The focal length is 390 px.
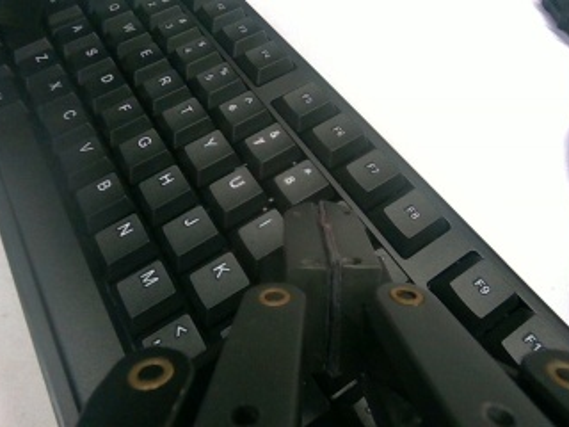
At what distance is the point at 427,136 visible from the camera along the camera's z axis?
0.162 m

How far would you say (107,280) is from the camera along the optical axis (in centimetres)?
11.6

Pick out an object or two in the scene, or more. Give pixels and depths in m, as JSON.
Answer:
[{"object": "keys", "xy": [164, 187], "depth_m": 0.126}]

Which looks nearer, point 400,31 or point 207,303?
point 207,303

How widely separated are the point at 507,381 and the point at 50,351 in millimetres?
113

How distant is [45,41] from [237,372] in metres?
0.175

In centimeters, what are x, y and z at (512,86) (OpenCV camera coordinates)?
(10.4, -5.8, 17.5)

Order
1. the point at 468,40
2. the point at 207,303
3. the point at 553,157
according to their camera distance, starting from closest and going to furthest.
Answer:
1. the point at 207,303
2. the point at 553,157
3. the point at 468,40

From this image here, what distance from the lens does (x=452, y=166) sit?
0.155 m

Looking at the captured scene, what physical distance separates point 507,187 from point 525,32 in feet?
0.317

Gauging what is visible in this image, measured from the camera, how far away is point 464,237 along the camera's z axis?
117 mm

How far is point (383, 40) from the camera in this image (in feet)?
0.623

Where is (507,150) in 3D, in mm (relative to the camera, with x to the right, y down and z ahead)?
(92, -26, 159)

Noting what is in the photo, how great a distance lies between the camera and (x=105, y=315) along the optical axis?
0.357 feet

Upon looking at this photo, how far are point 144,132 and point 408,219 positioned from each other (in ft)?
0.311

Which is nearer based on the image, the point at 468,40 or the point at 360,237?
the point at 360,237

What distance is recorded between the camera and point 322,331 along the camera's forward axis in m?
0.077

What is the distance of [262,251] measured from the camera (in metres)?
0.115
